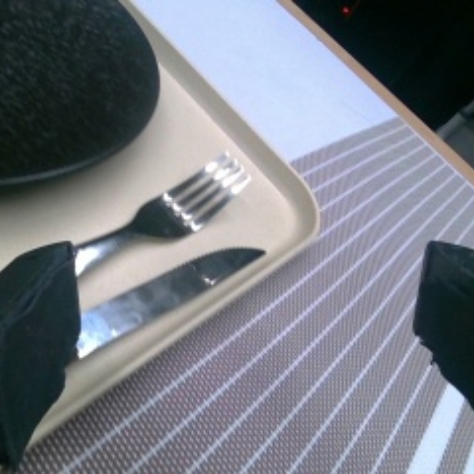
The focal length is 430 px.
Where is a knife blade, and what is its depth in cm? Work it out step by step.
Pixel: (153, 299)
Edges: (157, 277), (172, 307)
Size in the image = sqrt((172 - 157)**2 + (307 - 277)**2) = 34 px
Real size ~ 1.4 cm
Depth = focal length * real size / size in the image = 430 * 1.4 / 34 = 17.7 cm
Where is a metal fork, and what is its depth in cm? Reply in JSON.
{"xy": [176, 214], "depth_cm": 20.2}
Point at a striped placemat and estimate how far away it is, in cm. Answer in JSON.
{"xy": [301, 388], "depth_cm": 18.2}
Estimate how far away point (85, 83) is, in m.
0.212
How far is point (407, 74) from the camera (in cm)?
157.3
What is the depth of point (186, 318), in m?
0.172
